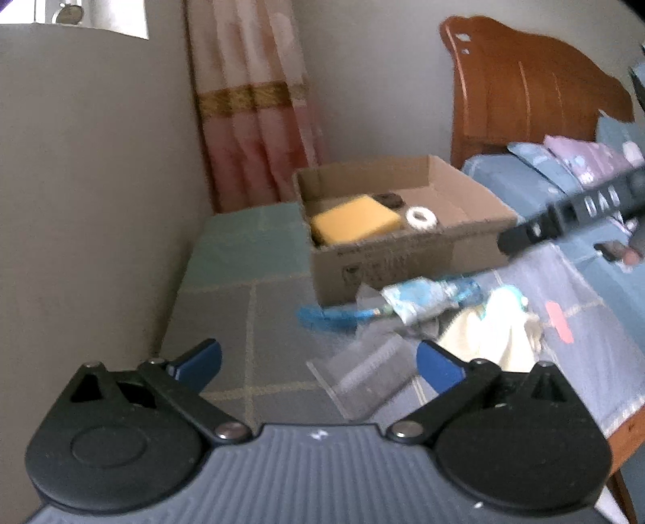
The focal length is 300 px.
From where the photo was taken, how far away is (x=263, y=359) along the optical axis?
0.909ft

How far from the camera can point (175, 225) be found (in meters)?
0.438

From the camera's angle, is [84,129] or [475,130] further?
[475,130]

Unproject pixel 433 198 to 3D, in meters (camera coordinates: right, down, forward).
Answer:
(0.198, -0.126, 0.484)

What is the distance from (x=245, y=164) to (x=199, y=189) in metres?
0.151

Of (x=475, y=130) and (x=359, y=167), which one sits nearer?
(x=359, y=167)

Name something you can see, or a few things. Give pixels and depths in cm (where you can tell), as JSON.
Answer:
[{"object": "wooden headboard", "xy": [532, 93], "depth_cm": 91.0}, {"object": "checked tablecloth", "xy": [242, 258], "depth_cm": 41.4}, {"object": "cream plush toy", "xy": [494, 339], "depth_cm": 23.0}, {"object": "cardboard box", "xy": [403, 258], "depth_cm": 30.0}, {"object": "blue tasselled sachet", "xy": [419, 300], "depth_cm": 26.5}, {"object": "white ring", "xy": [420, 218]}]

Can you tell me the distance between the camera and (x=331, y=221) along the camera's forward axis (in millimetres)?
369

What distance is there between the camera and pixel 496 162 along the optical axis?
3.157 ft

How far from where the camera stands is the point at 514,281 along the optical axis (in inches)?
12.67

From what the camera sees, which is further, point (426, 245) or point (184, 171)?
point (184, 171)

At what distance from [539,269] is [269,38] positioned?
749 mm

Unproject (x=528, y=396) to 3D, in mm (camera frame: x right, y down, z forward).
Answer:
(56, 33, 60)

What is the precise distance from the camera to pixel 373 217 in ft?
1.219

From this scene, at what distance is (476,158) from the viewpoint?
1012 mm

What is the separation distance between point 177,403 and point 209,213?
2.255 ft

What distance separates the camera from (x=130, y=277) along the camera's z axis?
0.278m

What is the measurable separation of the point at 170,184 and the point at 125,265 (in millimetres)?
218
